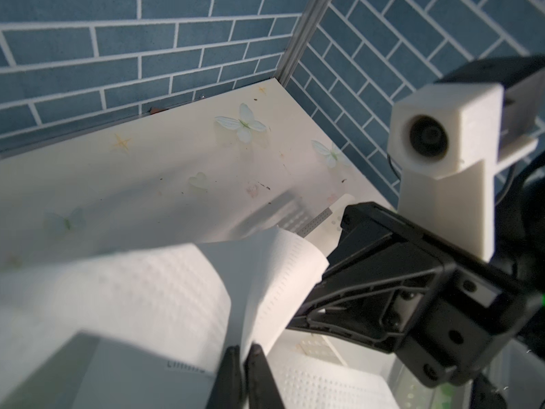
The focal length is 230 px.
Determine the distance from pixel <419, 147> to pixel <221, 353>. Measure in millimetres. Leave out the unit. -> 116
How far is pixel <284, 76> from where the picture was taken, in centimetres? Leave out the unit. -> 66
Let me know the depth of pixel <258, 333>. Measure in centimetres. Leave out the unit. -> 9
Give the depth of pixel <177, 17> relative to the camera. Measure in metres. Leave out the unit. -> 0.33
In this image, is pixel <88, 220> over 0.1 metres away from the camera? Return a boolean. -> true
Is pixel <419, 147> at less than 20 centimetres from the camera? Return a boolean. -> true
